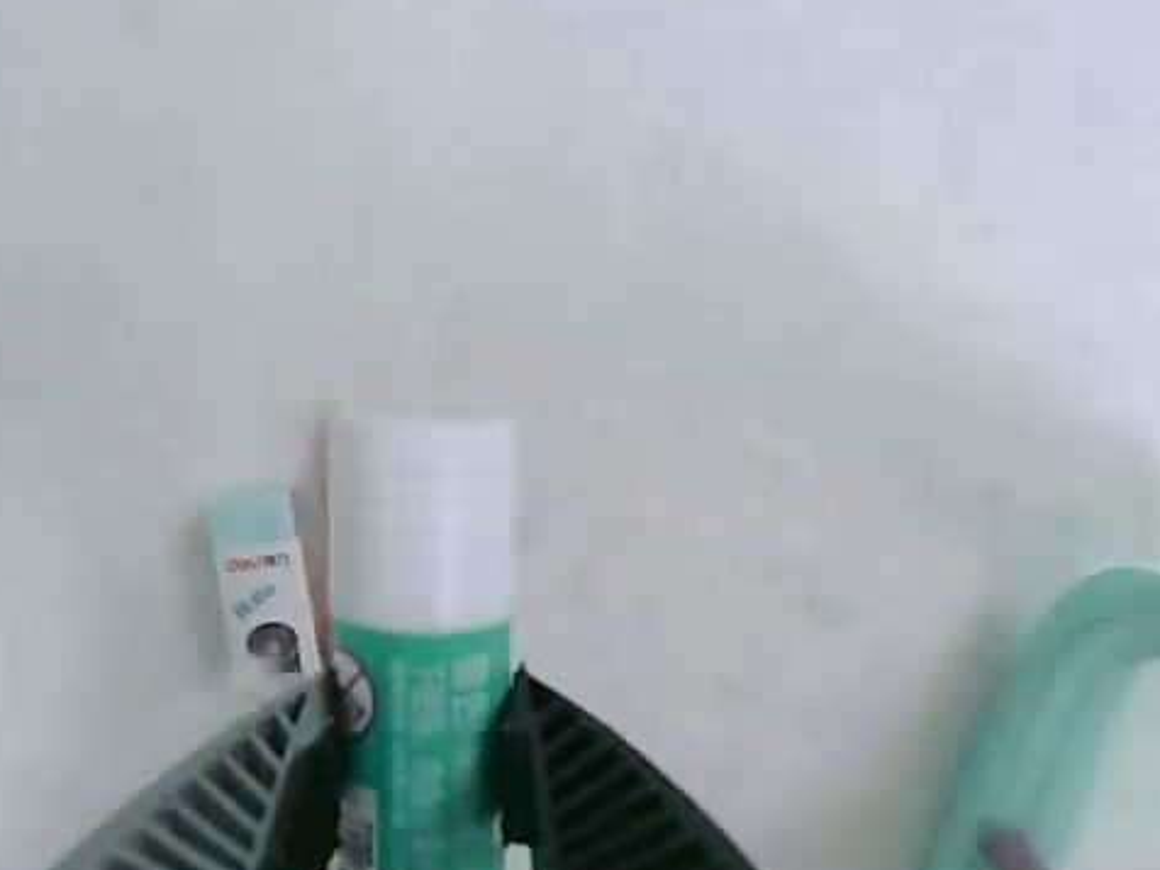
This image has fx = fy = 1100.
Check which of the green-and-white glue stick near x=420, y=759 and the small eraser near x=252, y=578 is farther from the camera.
small eraser
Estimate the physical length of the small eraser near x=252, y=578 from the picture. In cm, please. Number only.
3.7
